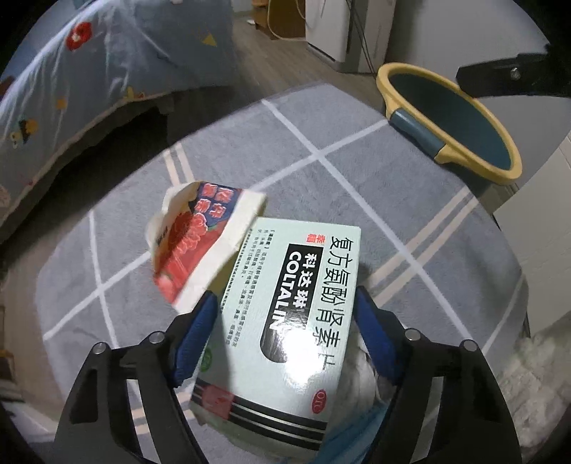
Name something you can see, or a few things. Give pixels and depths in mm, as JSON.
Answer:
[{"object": "grey checked cushion", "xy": [321, 143], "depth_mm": 202}, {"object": "medicine box", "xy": [286, 314], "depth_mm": 102}]

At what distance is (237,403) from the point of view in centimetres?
8.0

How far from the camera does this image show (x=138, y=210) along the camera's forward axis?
0.18 metres

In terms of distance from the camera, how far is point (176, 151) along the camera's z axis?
0.673 feet

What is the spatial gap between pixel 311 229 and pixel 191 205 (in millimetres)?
88

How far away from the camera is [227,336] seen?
100mm

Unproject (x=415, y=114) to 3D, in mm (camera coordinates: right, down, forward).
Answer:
(137, -128, 176)

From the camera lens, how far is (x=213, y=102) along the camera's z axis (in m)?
0.50

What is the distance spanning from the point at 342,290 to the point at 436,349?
0.05 meters

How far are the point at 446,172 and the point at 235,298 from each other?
22.8cm

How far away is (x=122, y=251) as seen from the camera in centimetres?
16.3

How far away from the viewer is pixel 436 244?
0.16 m

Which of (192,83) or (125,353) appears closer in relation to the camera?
(125,353)

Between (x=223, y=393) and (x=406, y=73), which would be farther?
(x=406, y=73)

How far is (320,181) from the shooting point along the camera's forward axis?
7.25 inches

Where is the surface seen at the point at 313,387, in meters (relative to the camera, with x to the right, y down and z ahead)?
(0.013, 0.068, 0.080)

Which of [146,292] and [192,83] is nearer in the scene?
[146,292]

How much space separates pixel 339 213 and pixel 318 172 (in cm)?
4.4
